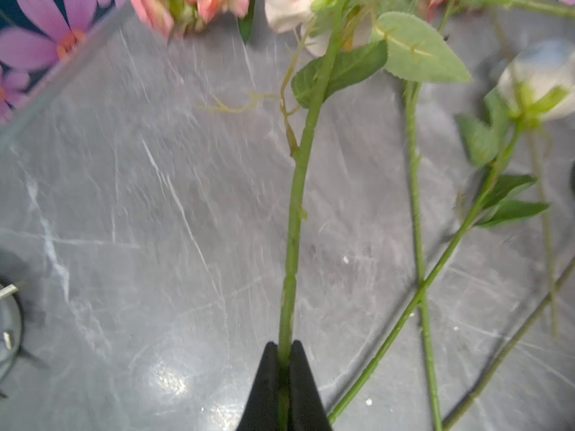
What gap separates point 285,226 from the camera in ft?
0.69

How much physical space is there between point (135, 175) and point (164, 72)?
10.1cm

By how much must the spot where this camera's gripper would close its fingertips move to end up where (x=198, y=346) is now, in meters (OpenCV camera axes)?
(-0.069, 0.044, 0.091)

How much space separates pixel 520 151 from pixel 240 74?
11.56 inches

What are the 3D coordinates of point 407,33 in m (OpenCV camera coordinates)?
(0.064, -0.091, 0.128)

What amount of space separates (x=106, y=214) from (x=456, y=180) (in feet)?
1.05

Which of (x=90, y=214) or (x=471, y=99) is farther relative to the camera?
(x=471, y=99)

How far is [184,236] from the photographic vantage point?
0.20m

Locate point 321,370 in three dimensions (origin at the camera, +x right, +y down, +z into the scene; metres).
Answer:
(0.026, 0.114, 0.188)

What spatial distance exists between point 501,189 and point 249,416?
0.27 meters

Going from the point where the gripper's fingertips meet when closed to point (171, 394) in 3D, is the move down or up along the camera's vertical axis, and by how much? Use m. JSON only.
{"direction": "down", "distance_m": 0.073}

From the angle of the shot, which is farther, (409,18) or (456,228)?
(456,228)

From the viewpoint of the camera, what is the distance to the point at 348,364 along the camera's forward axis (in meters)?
0.19

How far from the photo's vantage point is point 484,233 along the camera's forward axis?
0.22 metres

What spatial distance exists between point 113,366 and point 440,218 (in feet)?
0.96

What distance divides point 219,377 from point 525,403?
25.0 cm

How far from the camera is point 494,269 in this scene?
0.22 meters

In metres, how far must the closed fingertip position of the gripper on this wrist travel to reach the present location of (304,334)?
0.11

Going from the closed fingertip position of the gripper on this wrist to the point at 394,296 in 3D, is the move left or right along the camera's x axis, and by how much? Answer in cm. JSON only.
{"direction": "right", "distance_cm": 9.1}

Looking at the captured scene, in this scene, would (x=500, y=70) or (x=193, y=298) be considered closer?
(x=193, y=298)

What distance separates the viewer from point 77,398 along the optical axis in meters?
0.17

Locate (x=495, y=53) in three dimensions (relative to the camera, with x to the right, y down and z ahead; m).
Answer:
(0.235, -0.171, 0.271)

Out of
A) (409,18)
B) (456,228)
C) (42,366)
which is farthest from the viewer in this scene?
(456,228)

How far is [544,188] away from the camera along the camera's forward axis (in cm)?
24.0

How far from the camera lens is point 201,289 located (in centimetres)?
19.4

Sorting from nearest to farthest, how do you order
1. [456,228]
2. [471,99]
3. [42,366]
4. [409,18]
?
[409,18] < [42,366] < [456,228] < [471,99]

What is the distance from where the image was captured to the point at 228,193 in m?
0.21
